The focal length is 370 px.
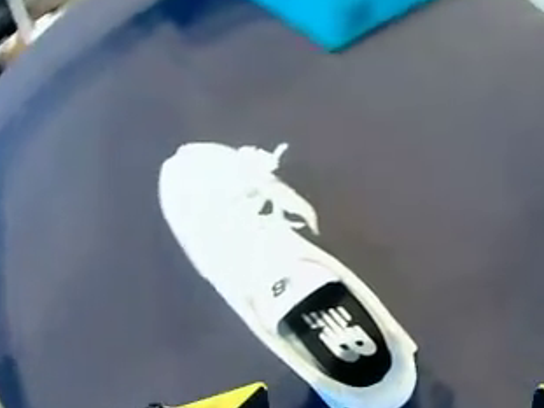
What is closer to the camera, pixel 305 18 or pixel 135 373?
pixel 135 373

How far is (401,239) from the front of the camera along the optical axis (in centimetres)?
32.3

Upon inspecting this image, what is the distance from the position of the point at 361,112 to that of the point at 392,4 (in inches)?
6.41

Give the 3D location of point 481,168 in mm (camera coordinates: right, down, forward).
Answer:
(211, -41, 332)

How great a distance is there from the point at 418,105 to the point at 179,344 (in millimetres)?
348

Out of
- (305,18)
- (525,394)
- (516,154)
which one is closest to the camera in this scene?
(525,394)

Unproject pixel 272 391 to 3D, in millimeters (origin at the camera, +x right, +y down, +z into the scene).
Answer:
(-9, 162, 299)

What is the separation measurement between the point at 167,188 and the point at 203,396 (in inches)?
7.45

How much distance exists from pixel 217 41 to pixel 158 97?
10.5 centimetres

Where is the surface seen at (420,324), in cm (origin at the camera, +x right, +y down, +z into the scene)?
(12.8, 10.7, 29.1)

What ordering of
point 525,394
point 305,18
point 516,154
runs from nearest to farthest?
point 525,394 < point 516,154 < point 305,18

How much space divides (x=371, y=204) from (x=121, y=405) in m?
0.331

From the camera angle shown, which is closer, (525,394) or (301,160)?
(525,394)

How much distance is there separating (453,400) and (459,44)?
1.369ft

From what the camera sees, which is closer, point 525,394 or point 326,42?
point 525,394

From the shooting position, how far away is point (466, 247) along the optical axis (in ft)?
1.008

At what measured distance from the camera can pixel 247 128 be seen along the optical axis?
40.0 centimetres

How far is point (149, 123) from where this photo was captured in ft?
1.423

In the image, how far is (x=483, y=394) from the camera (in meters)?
0.255

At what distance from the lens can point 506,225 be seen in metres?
0.306

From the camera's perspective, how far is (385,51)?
0.408 m

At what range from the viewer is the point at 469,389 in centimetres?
26.0

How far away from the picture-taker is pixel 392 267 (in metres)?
0.315
